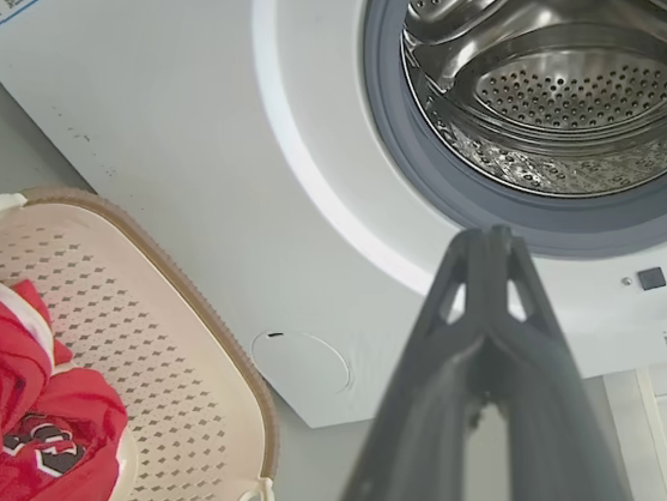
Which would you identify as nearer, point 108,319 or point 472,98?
point 108,319

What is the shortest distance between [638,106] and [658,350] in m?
0.401

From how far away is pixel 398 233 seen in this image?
55.8cm

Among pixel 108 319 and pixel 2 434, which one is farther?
pixel 108 319

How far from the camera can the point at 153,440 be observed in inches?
23.32

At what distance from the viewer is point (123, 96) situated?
54.3cm

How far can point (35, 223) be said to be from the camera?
48.3 centimetres

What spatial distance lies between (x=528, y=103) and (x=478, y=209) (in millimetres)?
387

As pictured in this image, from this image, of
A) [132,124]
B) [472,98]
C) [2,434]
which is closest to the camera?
[2,434]

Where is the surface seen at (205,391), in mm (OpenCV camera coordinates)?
(-107, 122, 572)

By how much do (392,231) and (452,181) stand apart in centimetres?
7.7

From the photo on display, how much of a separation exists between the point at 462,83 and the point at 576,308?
0.436 metres

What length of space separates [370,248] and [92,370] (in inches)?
9.71

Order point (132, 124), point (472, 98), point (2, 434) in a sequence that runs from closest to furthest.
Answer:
point (2, 434)
point (132, 124)
point (472, 98)

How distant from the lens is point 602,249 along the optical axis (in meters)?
0.498

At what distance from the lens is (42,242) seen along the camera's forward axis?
1.686ft

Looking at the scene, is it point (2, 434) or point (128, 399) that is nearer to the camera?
point (2, 434)

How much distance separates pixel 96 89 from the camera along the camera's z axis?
1.798 ft

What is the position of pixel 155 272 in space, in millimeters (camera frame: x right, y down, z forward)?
(-136, 16, 521)

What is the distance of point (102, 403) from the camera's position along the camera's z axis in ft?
1.827

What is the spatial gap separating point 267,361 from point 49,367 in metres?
0.239

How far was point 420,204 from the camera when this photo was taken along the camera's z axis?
53.2cm

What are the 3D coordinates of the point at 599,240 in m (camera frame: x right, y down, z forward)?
(0.234, -0.008, 0.495)
